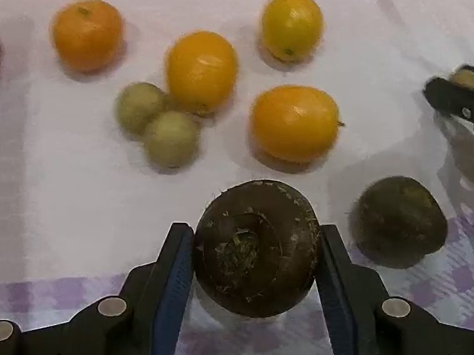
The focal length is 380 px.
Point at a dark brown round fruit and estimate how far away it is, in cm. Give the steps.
Position in the image: (255, 256)
Opposite edges: (193, 246), (319, 250)
Size in the image = sqrt((319 - 193)**2 + (250 - 246)**2) = 126 px
Real size ~ 3.7 cm
Depth = focal length * real size / size in the image = 380 * 3.7 / 126 = 11.2 cm
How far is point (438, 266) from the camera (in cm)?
16.0
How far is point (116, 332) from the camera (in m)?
0.069
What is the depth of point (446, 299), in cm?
15.2
